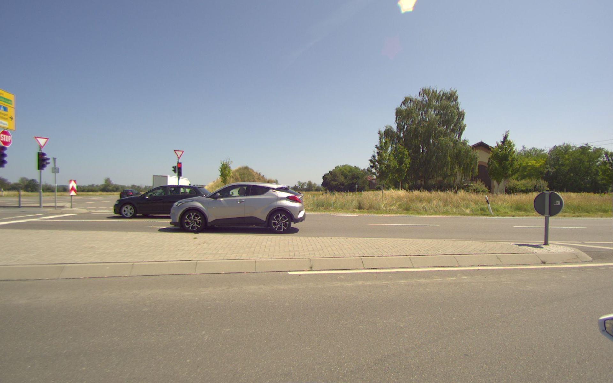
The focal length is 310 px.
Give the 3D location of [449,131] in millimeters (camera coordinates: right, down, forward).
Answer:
(19370, -8181, 43233)

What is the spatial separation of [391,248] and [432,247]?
959 mm

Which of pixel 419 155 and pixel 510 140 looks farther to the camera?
pixel 419 155

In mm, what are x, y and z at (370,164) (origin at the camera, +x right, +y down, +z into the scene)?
(4890, -2228, 24978)

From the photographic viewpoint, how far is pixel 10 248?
5.63m

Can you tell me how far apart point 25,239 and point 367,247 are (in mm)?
7050

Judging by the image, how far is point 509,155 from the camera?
2454 centimetres

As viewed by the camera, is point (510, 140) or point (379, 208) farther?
point (510, 140)

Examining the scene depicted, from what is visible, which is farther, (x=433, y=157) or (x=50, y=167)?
(x=433, y=157)

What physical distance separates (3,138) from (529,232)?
83.2 ft

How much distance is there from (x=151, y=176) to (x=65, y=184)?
139ft

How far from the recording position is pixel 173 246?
6.18 m

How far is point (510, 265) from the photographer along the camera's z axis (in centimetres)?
600

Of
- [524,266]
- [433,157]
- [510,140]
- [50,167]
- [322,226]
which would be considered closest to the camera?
[524,266]

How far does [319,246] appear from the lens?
254 inches

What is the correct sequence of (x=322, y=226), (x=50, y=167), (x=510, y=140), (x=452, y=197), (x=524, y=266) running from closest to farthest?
(x=524, y=266) < (x=322, y=226) < (x=50, y=167) < (x=452, y=197) < (x=510, y=140)

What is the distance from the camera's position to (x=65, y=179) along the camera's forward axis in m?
15.8

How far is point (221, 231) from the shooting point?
8407mm

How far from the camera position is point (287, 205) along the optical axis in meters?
9.60

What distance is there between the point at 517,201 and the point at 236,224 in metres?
19.7

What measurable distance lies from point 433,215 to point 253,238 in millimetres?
10988

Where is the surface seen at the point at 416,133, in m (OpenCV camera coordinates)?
(15.18, -8.14, 44.51)

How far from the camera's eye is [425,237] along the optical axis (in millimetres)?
7965
